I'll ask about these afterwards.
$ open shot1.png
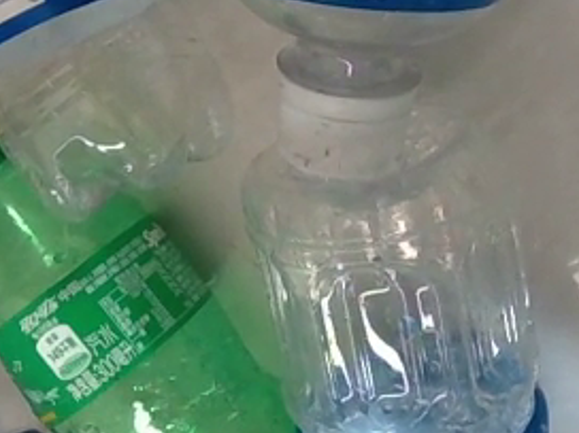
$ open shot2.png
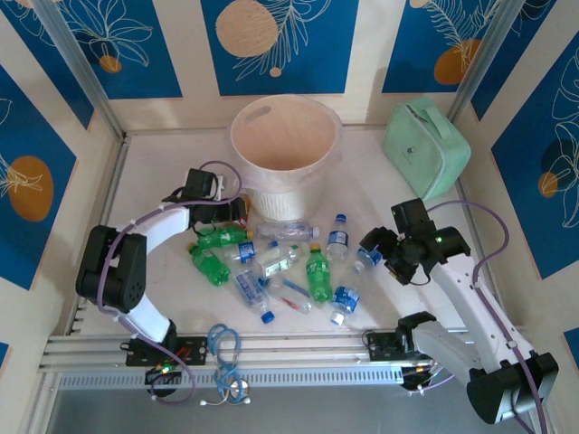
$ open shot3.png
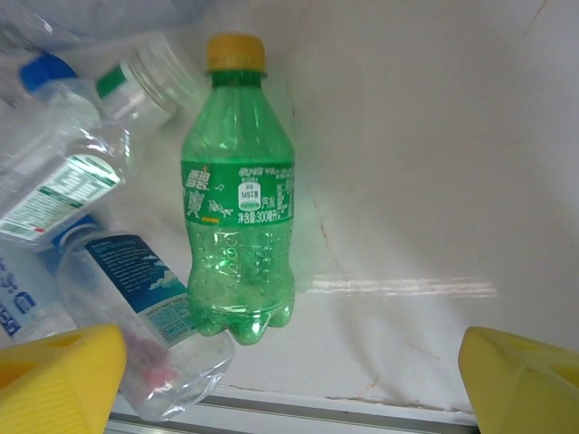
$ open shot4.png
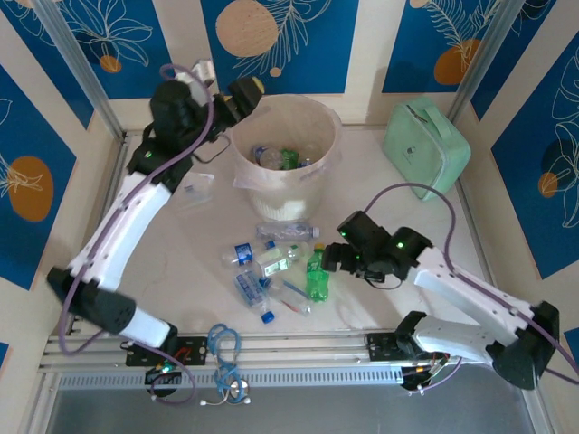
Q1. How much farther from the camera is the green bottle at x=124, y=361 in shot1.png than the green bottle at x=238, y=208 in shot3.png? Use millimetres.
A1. 62 mm

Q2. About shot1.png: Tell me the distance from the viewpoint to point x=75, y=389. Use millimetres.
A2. 230 mm

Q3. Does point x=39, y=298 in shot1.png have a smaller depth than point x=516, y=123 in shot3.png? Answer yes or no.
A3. No

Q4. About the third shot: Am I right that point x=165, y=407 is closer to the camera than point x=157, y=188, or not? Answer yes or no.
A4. Yes

